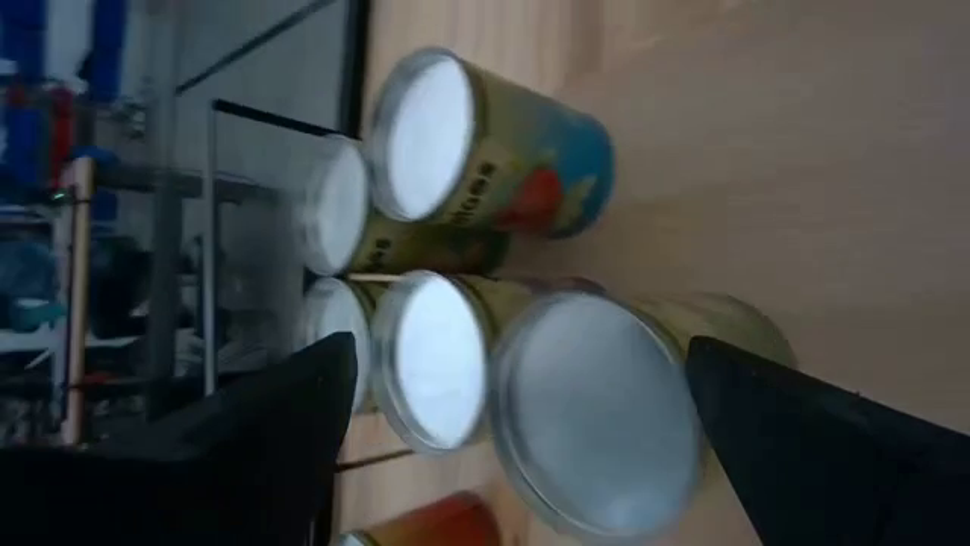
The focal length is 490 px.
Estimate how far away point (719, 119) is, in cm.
21.1
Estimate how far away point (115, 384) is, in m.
2.154
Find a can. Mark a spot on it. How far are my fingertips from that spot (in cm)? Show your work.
Where the fingertips would meet: pixel (533, 363), depth ≈ 11.0 cm
Can: pixel (493, 160), depth ≈ 18.6 cm
Ahead = object depth - fingertip depth = 18.6 - 11.0 = 7.6 cm
Right of the fingertips ≈ -0.8 cm
Down from the fingertips ≈ -6.3 cm
Total distance = √(ahead² + right² + down²) = √(7.6² + (-0.8)² + (-6.3)²) = 9.9 cm
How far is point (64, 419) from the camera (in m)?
1.954
